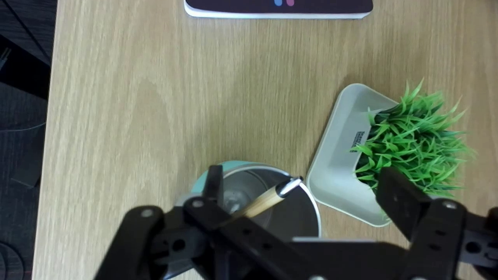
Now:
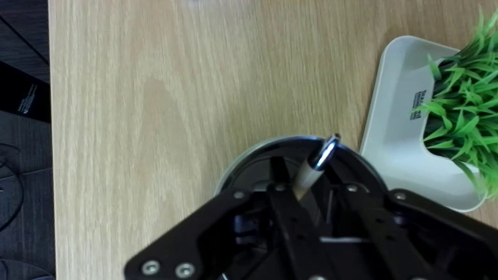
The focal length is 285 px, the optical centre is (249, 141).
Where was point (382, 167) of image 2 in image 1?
[324, 184]
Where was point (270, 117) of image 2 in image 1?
[243, 131]
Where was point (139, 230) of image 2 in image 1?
[117, 210]
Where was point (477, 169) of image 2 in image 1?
hidden
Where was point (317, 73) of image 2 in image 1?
[286, 100]
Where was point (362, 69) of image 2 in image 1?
[322, 103]
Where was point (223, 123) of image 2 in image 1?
[202, 130]
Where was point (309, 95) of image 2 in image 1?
[277, 117]
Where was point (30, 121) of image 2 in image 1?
out of view
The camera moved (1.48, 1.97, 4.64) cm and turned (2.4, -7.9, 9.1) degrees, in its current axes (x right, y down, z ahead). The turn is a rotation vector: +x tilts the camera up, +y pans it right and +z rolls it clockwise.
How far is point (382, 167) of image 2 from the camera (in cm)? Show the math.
Match in image 1: (324, 184)
Lens distortion: small
With the camera's turn undone = (324, 184) rotated by (-2.4, 7.9, -9.1) degrees = (376, 182)
Shift in y = 182 - 167 = 15 px
Pixels from centre = 182 - 141 = 41 px
Depth = (focal length * move down - pixels from centre * move ahead) / shift = (285 * 1.97 - 41 * 4.64) / 15 = (561.45 - 190.24) / 15 = 371.21 / 15 = 24.7 cm
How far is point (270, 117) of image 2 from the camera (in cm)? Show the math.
Match in image 1: (243, 131)
Lens distortion: small
With the camera's turn undone = (243, 131) rotated by (-2.4, 7.9, -9.1) degrees = (282, 141)
Shift in y = 141 - 117 = 24 px
Pixels from centre = 141 - 141 = 0 px
Depth = (focal length * move down - pixels from centre * move ahead) / shift = (285 * 1.97 - 0 * 4.64) / 24 = (561.45 - 0) / 24 = 561.45 / 24 = 23.4 cm
